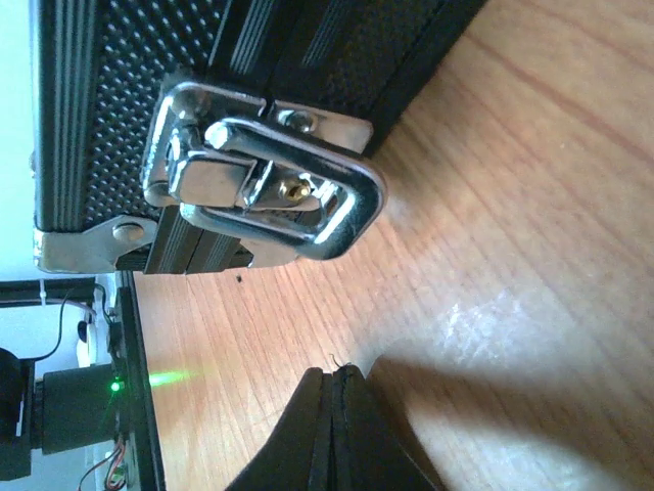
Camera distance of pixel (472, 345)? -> The camera is 73 millimetres from pixel (472, 345).
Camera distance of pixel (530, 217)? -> The camera is 65 millimetres from pixel (530, 217).
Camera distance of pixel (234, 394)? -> The camera is 164 millimetres from pixel (234, 394).
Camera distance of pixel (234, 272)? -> The camera is 165 millimetres from pixel (234, 272).
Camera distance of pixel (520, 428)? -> The camera is 66 millimetres from pixel (520, 428).
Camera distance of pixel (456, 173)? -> The camera is 77 millimetres from pixel (456, 173).
